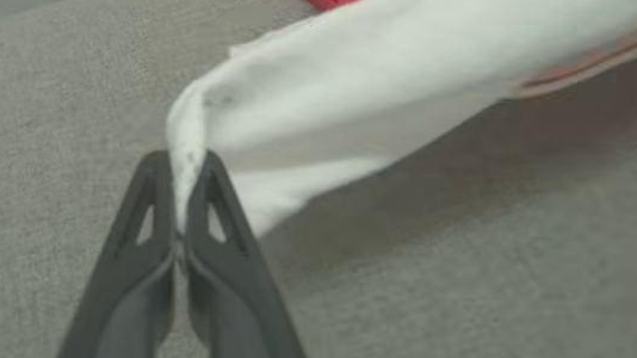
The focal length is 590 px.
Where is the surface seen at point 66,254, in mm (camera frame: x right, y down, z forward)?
(-81, 26, 180)

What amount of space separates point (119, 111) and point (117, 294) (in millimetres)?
164

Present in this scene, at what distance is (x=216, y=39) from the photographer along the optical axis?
0.253 meters

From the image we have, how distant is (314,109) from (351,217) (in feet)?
0.262

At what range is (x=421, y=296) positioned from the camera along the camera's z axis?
18.5cm

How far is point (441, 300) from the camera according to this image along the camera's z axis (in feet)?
0.608

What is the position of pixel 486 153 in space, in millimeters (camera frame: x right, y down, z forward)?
(55, -9, 220)

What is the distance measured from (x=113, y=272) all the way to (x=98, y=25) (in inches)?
8.78

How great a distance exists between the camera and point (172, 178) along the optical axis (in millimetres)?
93

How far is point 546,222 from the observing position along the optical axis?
20.5cm

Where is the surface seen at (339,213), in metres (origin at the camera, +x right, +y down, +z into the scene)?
(0.006, 0.011, 0.200)

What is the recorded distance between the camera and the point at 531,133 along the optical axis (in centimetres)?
22.7

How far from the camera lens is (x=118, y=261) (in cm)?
7.6

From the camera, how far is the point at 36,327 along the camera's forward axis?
0.165 m

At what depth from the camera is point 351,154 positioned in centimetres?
13.4
